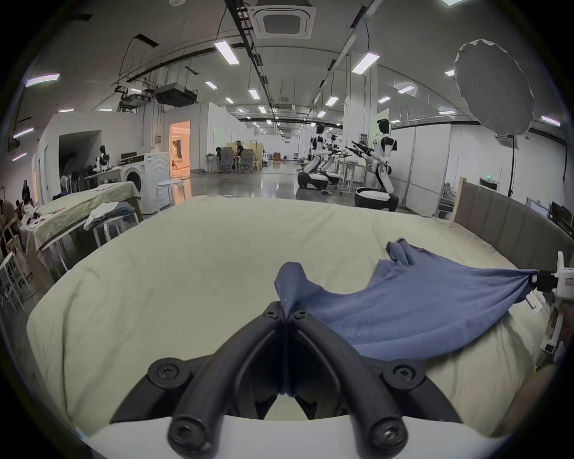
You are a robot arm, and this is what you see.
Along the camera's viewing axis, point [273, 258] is 1.3 feet out.
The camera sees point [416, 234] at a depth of 2.1 feet.
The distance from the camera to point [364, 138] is 16.5 feet.
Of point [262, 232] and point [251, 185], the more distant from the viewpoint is point [251, 185].
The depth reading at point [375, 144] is 7.5 feet.
